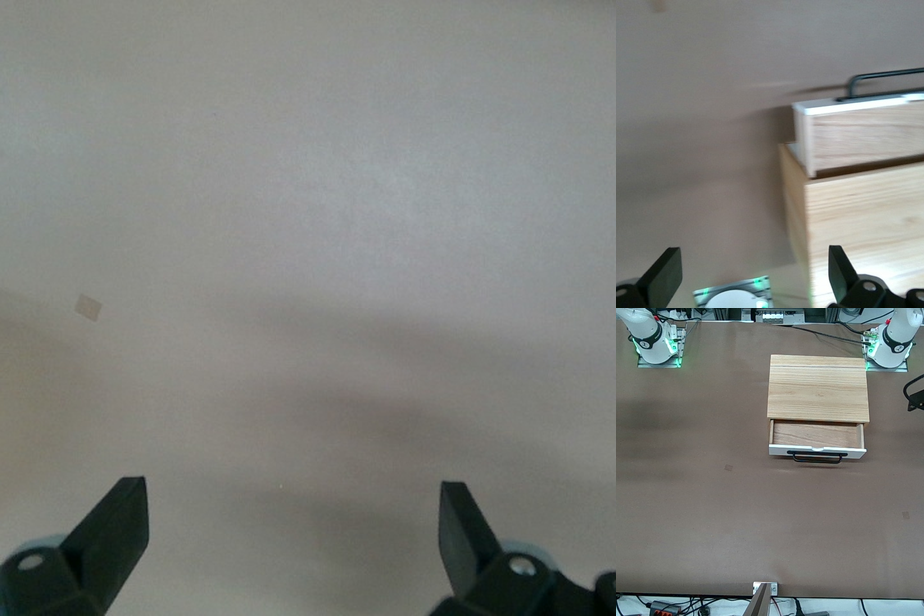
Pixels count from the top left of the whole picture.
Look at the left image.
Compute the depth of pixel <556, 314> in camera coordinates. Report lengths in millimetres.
about 495 mm
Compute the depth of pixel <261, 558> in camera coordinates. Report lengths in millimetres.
about 580 mm
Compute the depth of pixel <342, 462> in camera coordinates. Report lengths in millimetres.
about 551 mm
